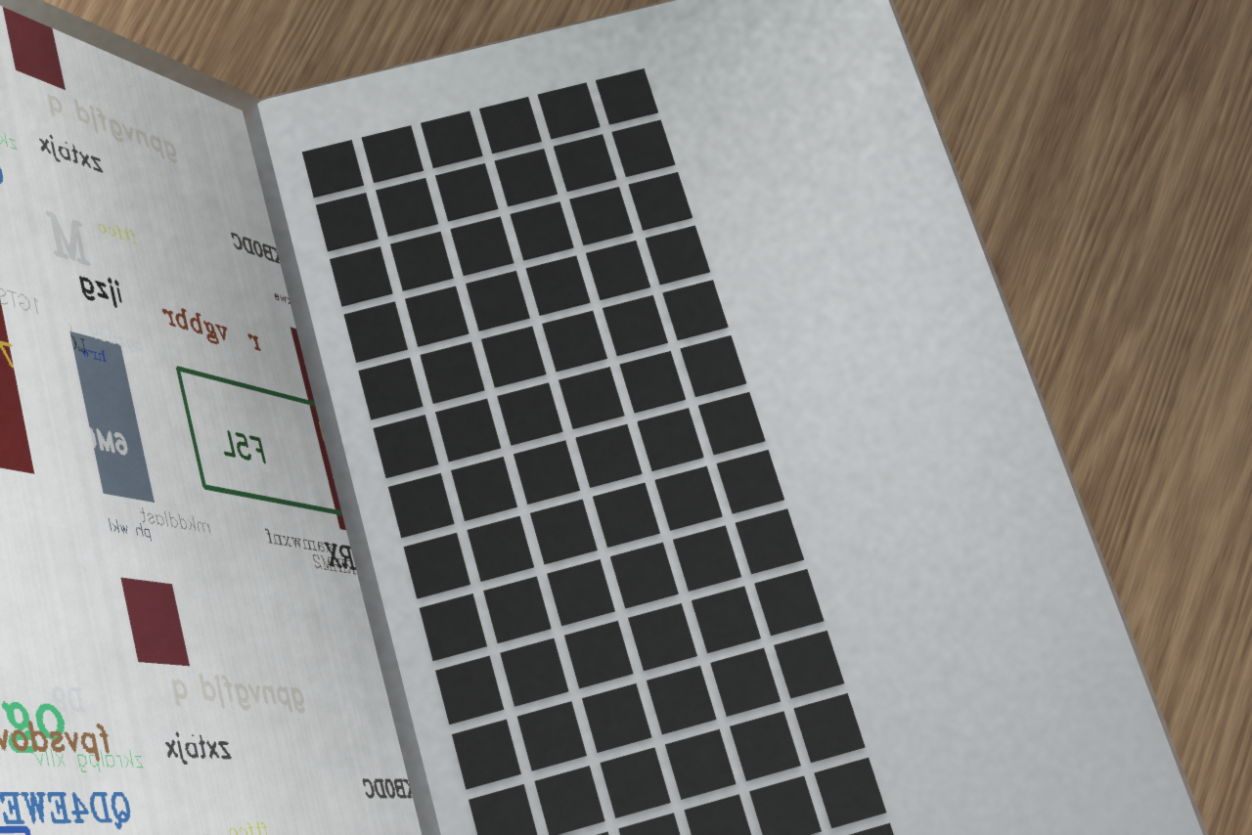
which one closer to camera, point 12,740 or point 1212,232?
Point 12,740
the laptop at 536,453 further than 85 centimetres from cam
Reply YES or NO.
NO
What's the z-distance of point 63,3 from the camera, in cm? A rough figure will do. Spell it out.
Sixty-seven centimetres
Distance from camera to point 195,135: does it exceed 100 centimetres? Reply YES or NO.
NO
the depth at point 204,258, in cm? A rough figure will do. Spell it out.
Fifty-eight centimetres
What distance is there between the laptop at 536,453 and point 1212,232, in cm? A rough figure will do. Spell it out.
Twenty-three centimetres
